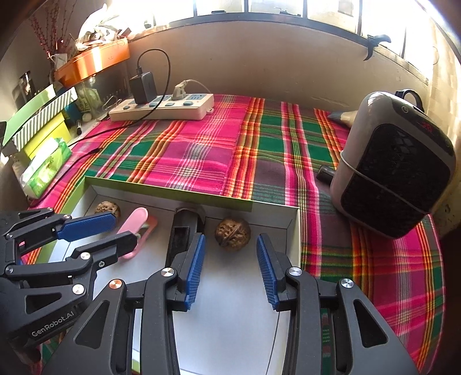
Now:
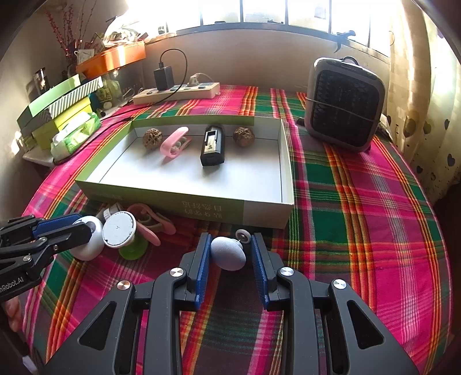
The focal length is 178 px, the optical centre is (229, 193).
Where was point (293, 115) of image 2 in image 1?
[312, 160]
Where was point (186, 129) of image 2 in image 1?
[145, 214]
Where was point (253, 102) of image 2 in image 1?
[257, 129]
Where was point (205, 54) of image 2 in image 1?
[199, 52]
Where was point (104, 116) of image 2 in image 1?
[79, 136]
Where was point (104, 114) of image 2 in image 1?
[79, 133]
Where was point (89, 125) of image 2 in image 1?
[56, 158]
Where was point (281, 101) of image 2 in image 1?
[295, 126]
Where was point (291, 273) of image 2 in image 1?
on the gripper
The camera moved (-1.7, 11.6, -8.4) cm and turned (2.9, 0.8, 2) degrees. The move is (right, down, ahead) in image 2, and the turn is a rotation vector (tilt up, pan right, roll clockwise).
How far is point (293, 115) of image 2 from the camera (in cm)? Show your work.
In image 1: (312, 160)
Lens distortion: too large to triangulate
Depth by eye: about 31.3 cm
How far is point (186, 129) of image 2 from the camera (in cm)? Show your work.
In image 1: (145, 214)
Lens distortion: too large to triangulate
Depth by eye: about 22.3 cm
